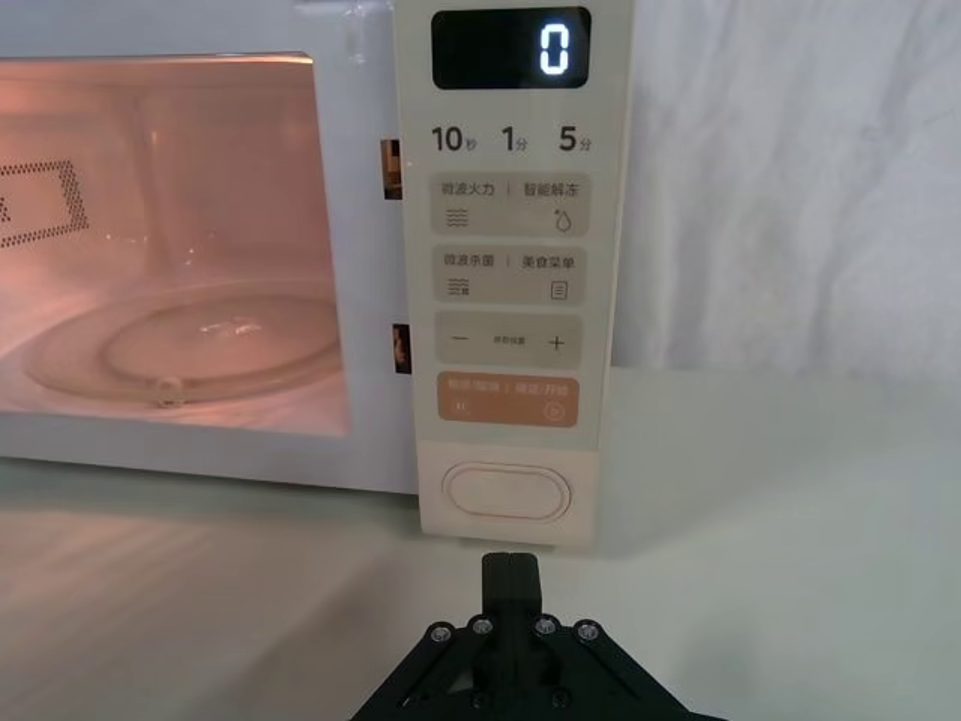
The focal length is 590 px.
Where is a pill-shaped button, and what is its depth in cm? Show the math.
Pixel: (509, 493)
Endpoints: (443, 487), (569, 496)
Span in pixels = √((569 - 443)² + (496 - 487)²) = 126 px
Actual span ≈ 5.6 cm
Depth = focal length × actual span / span in pixels = 590 × 5.6 / 126 = 26.2 cm
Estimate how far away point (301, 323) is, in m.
0.452
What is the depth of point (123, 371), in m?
0.369
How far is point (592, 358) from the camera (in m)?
0.233
